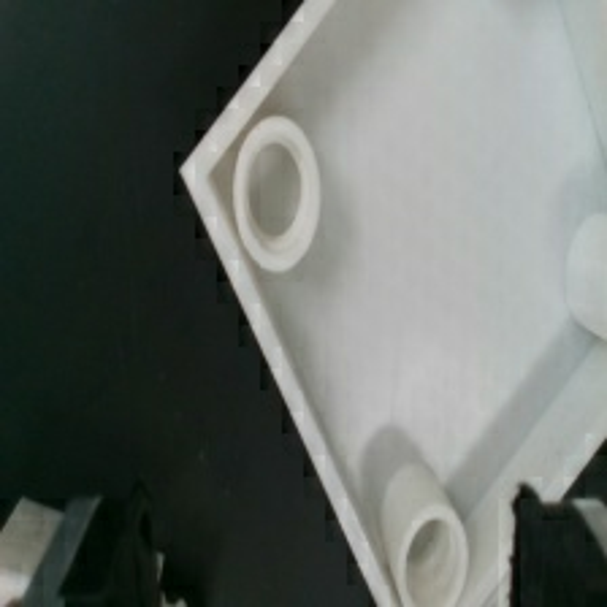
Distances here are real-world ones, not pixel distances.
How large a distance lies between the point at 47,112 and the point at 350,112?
0.404 ft

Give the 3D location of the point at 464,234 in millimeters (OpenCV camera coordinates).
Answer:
(73, -17, 199)

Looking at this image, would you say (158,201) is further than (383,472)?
No

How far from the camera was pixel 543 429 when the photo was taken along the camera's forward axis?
21.2 cm

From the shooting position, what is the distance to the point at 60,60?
6.70 inches

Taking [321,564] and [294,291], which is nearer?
[294,291]

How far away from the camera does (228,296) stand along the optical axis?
0.625 feet

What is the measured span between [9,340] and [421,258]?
179mm

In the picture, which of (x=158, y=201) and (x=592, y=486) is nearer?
(x=158, y=201)

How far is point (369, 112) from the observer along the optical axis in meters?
0.186

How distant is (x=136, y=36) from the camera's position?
17.4 centimetres

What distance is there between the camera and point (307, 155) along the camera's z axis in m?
0.158

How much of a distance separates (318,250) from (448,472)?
0.299ft

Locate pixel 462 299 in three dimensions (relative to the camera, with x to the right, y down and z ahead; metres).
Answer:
(0.073, 0.000, 0.202)

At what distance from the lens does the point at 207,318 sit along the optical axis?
0.190 m

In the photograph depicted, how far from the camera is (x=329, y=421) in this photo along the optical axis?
19.9 centimetres

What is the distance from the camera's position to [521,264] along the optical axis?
0.205 metres

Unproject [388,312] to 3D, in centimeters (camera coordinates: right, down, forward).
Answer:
(3.7, 0.4, 19.7)

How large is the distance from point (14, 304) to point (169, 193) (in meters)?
0.068

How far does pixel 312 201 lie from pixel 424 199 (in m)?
0.060

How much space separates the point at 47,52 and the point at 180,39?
0.167ft
